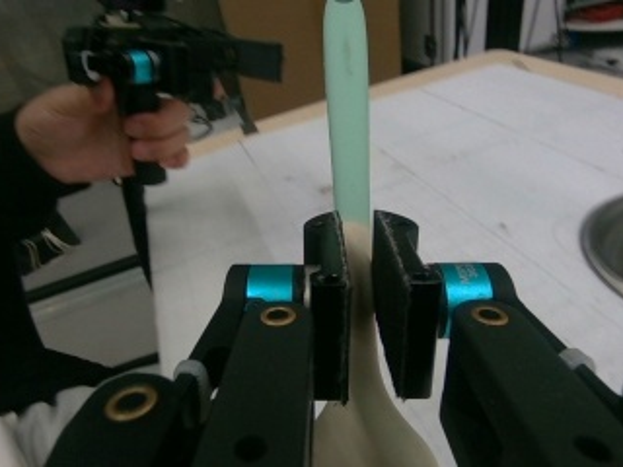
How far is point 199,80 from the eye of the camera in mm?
278

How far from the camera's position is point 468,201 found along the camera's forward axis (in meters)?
0.35

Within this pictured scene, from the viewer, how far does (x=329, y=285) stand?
2.99 inches

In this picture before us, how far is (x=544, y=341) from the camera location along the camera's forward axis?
2.48 inches

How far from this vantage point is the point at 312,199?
15.46 inches

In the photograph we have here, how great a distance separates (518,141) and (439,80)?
0.21 m

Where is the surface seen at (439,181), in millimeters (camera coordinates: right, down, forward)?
(115, -46, 380)

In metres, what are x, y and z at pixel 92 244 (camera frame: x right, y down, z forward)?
(-0.851, 0.042, 1.643)

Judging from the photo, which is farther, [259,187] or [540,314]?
[259,187]

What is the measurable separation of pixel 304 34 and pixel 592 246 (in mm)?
1718

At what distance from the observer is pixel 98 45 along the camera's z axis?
23.2cm

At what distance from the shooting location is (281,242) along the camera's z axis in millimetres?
348

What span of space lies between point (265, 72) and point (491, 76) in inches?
16.42

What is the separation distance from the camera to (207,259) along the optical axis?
0.35m

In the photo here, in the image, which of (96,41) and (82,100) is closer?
(96,41)

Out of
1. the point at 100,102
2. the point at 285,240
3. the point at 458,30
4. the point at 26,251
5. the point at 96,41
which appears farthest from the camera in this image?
the point at 26,251

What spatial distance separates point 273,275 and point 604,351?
0.716 feet

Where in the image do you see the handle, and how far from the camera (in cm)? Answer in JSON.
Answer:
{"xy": [349, 117], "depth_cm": 10.6}
